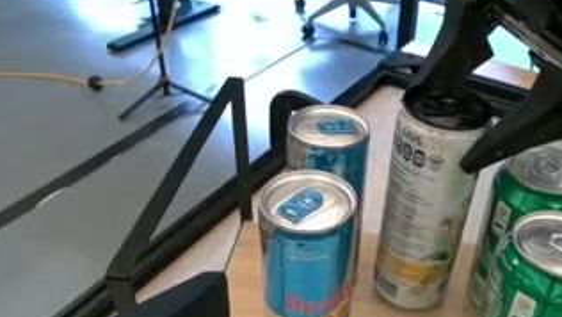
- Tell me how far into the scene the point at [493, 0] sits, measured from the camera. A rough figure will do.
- about 33 cm
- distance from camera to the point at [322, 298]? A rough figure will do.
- about 31 cm
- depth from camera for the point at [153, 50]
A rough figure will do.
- about 301 cm
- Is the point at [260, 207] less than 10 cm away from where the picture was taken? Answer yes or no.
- no
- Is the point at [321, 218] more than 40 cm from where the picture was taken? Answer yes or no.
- no
